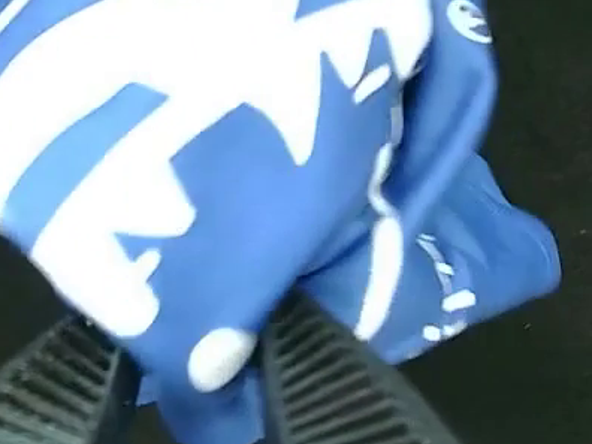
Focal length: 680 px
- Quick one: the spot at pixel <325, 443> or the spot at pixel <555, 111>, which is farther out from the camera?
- The spot at pixel <555, 111> is deeper.
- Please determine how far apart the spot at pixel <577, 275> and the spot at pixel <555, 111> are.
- Roughly 6.6 cm in a straight line.
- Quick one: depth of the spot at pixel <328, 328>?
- Close to 11.1 cm.
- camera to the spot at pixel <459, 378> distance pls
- It's roughly 28.5 cm from the lens.
